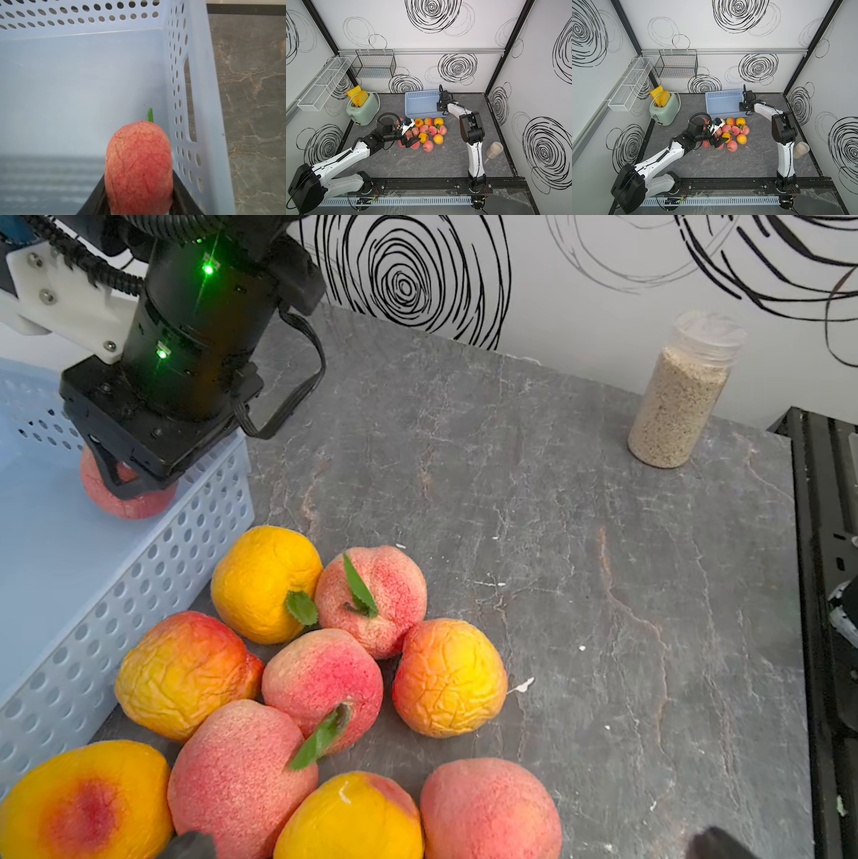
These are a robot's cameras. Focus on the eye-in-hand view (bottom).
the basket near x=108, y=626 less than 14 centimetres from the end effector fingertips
no
